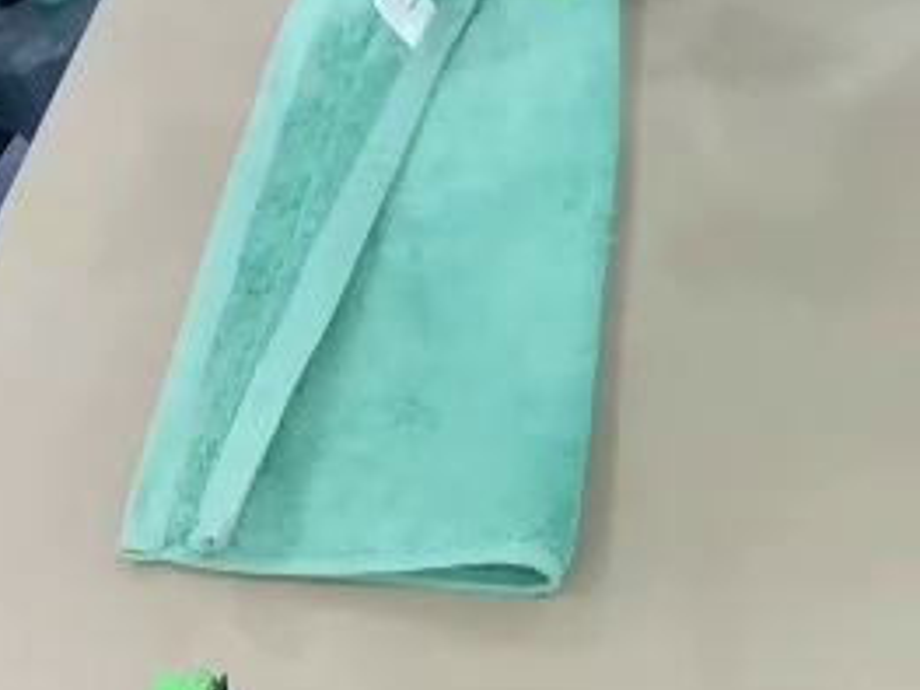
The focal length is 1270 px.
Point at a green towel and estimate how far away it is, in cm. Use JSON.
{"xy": [376, 401], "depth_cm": 48.9}
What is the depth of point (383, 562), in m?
0.44
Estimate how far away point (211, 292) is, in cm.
52.2
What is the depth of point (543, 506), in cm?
45.4
